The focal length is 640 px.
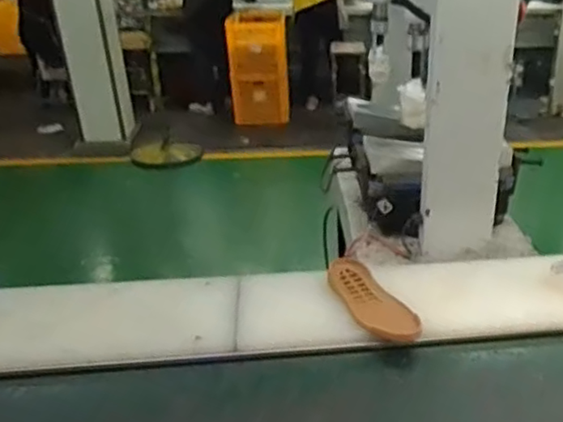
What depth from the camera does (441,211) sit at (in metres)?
1.376

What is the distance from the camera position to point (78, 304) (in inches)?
51.50

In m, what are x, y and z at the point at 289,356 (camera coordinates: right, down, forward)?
(0.021, 0.276, 1.182)

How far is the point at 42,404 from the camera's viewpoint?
1194 millimetres

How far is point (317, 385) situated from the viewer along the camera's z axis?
44.08 inches

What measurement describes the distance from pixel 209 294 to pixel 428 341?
1.508ft

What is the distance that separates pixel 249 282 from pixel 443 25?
2.114 feet

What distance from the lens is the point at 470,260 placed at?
1.378m

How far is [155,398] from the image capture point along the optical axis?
106.0cm

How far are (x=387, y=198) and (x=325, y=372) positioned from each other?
549mm

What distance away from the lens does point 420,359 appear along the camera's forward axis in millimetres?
1148

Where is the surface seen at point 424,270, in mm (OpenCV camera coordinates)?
(318, 132, 1357)

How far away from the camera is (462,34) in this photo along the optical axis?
1.213 m

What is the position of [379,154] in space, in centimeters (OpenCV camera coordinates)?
(25.4, -13.7, 159.0)

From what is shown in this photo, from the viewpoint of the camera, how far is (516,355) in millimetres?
1167
